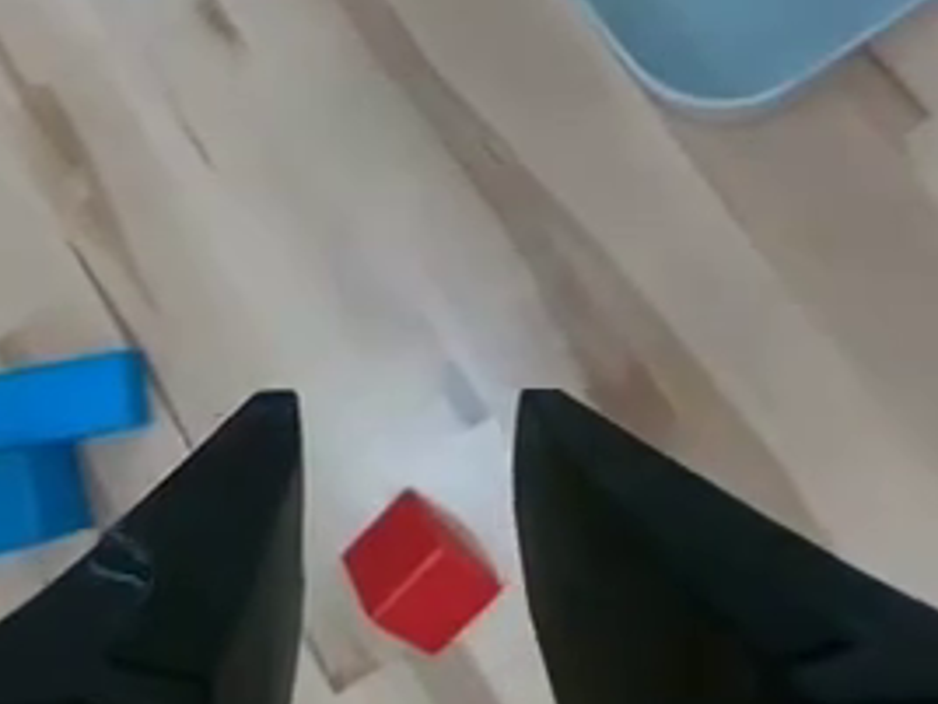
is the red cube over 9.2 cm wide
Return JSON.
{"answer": false}
